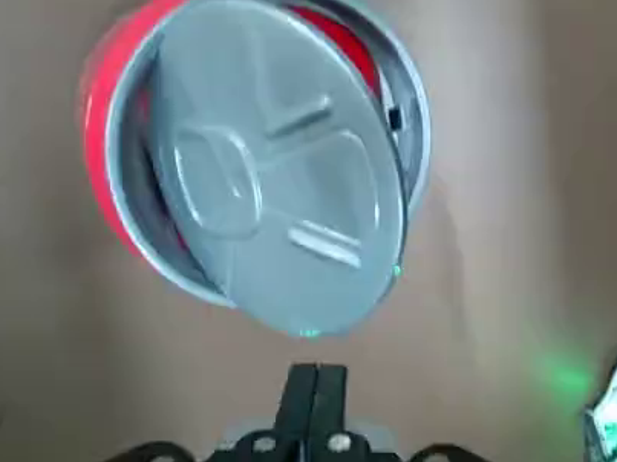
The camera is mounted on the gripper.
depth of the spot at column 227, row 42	25.5 cm
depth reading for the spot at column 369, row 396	61.1 cm
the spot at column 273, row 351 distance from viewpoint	55.9 cm
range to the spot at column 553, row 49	58.2 cm
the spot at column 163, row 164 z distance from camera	28.1 cm
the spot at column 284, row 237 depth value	26.3 cm
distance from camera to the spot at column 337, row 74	22.4 cm
